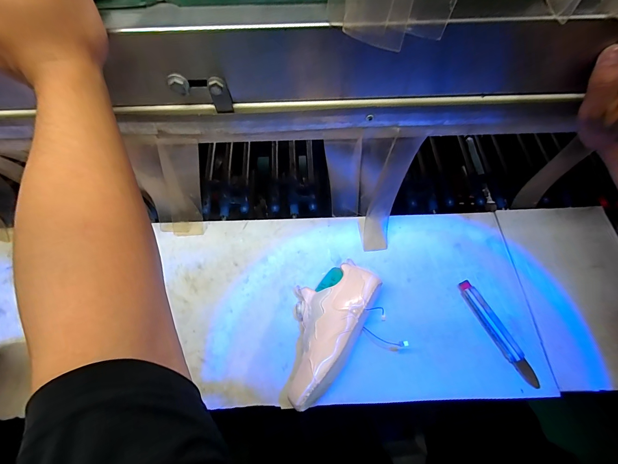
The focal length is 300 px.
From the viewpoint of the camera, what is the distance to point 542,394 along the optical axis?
16.65 inches

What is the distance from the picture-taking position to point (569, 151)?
404 mm

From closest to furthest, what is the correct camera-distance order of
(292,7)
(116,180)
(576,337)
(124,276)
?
(124,276), (116,180), (292,7), (576,337)

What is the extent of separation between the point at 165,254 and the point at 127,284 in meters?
0.359

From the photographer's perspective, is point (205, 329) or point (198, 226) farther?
point (198, 226)

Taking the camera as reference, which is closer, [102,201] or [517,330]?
[102,201]

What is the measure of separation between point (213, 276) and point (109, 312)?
33.5 centimetres

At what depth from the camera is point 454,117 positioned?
0.354 meters

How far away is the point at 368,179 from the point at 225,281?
0.282 metres

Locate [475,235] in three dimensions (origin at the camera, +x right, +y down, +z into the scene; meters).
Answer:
(0.293, 0.007, 0.524)

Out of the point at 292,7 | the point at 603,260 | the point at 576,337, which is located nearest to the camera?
the point at 292,7

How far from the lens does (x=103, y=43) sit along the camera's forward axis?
253mm

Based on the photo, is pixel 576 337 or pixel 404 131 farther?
pixel 576 337

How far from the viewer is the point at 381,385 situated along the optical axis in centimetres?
43.3

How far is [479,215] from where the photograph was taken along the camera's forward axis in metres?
0.547

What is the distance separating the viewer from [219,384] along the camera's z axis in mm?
430

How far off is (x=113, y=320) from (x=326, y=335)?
273 millimetres

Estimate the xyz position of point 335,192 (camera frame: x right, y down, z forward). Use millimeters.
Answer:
(46, -68, 515)

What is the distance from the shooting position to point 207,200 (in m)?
0.608

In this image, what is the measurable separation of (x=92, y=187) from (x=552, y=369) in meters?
0.607

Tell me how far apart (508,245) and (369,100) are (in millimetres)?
384

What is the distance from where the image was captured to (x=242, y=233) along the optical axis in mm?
529

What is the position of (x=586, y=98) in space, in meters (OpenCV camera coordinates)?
(0.288, -0.139, 0.311)
